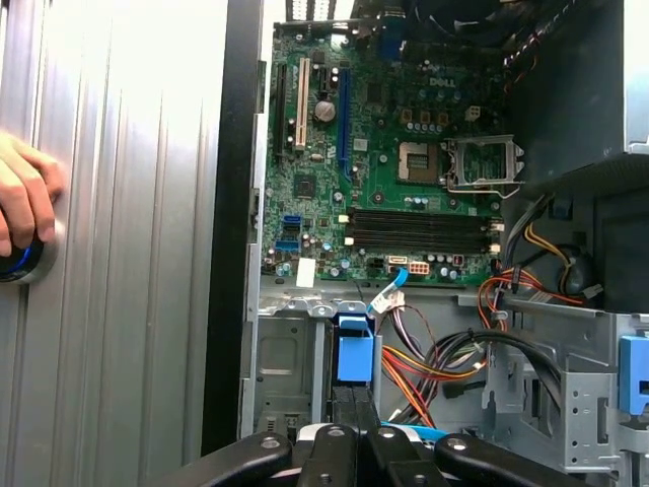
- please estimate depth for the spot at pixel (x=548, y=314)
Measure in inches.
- 12.5 inches
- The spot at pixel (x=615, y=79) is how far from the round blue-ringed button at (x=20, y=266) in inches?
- 19.5 inches
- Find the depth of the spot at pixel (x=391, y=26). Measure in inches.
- 14.7 inches
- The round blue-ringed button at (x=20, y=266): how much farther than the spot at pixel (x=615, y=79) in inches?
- 3.3 inches
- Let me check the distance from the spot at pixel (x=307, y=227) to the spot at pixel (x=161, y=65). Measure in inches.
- 8.7 inches
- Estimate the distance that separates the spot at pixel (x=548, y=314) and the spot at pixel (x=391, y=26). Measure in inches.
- 11.4 inches
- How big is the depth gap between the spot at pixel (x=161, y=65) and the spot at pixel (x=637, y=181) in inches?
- 2.8 inches
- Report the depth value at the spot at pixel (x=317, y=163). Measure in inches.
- 15.2 inches
